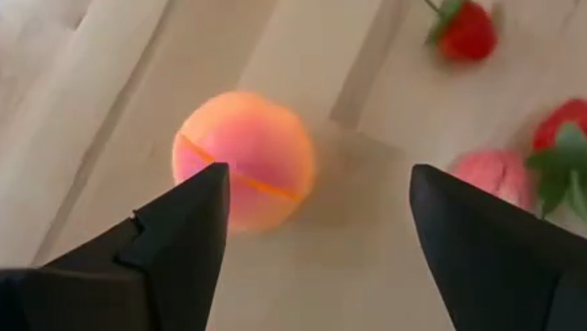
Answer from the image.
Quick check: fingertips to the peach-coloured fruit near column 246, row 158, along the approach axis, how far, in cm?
3.8 centimeters
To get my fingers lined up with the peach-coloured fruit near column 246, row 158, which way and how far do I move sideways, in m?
left by 0.023 meters
